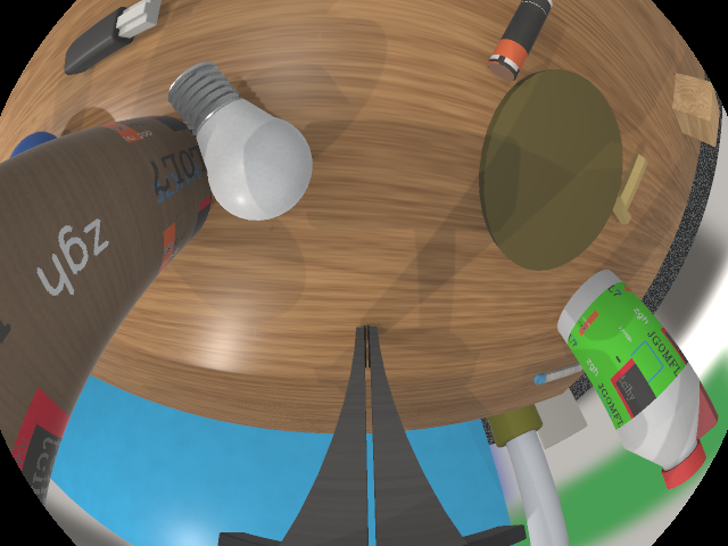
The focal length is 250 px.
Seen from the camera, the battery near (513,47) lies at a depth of 4.3cm.
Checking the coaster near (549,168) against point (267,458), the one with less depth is the coaster near (549,168).
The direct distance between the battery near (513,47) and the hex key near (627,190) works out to 10.5cm.
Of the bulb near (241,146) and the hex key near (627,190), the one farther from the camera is the hex key.
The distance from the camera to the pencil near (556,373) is 17.8cm.
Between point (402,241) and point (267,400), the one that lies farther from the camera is point (267,400).
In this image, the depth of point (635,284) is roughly 12.9cm.
